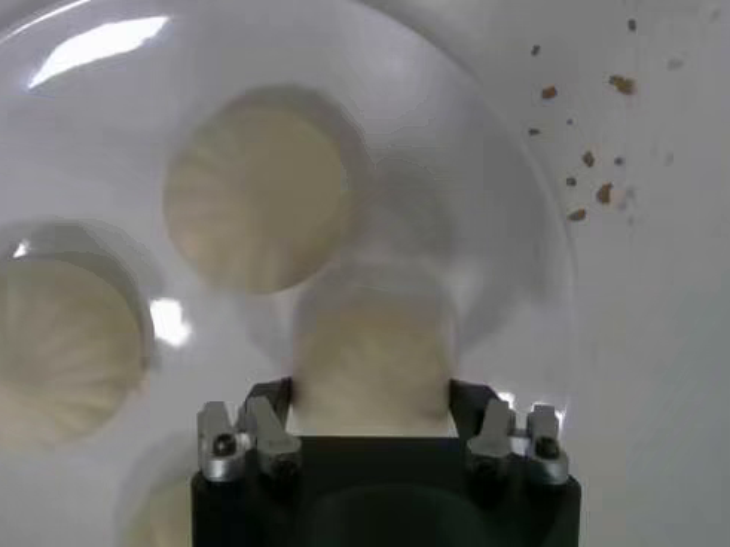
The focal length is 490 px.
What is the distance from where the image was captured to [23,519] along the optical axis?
8.76 inches

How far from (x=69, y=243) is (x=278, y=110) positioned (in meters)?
0.111

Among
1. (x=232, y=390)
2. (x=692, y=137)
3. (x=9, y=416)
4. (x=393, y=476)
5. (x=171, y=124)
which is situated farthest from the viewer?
(x=692, y=137)

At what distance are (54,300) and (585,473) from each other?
0.284m

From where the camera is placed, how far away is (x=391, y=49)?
8.33 inches

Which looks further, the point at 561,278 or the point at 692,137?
the point at 692,137

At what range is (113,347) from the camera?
0.642ft

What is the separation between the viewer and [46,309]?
18.1 centimetres

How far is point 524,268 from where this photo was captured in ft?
0.792

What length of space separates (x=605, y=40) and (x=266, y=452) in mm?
253

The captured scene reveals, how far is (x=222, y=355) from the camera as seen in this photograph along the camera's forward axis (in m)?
0.233

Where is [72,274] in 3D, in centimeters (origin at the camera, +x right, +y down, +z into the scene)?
(-12.2, 0.0, 19.7)

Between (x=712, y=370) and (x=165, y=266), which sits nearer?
(x=165, y=266)

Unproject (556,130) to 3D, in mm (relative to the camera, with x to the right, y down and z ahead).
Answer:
(98, -73, 253)

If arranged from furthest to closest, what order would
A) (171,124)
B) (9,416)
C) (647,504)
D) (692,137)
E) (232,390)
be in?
(647,504) > (692,137) > (232,390) > (171,124) > (9,416)

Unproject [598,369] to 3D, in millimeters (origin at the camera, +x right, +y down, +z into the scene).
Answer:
(129, 53, 273)

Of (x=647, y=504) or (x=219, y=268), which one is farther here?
(x=647, y=504)

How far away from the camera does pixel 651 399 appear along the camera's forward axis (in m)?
0.281

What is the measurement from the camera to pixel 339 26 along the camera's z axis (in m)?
0.206

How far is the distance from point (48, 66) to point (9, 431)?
147mm

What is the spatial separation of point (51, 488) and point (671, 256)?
0.339 meters

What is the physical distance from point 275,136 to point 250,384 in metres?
0.119

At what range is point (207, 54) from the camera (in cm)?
20.5
